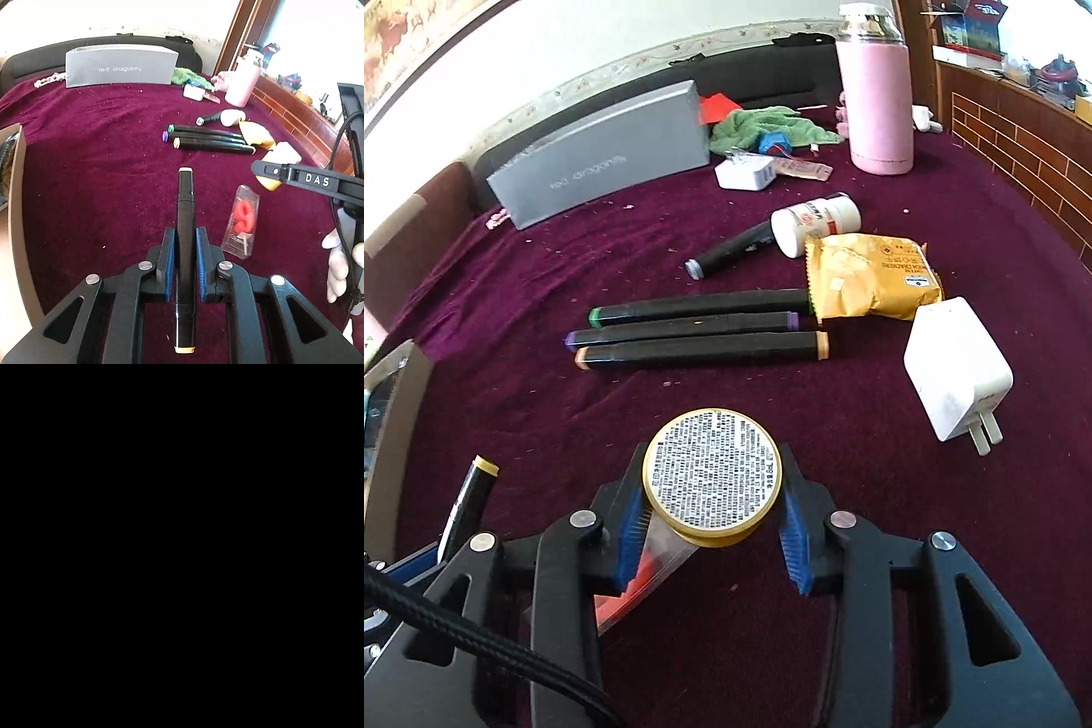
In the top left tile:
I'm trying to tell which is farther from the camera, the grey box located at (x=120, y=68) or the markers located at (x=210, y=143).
The grey box
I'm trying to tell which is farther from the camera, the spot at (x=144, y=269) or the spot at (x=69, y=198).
The spot at (x=69, y=198)
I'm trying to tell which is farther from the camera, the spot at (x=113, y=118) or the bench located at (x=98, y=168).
The spot at (x=113, y=118)
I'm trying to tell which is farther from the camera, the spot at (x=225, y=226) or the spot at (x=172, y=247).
The spot at (x=225, y=226)
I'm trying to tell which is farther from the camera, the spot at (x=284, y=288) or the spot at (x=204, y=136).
The spot at (x=204, y=136)
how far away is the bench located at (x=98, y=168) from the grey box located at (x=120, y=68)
About 307 millimeters
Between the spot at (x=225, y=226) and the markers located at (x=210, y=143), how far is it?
About 128 millimeters
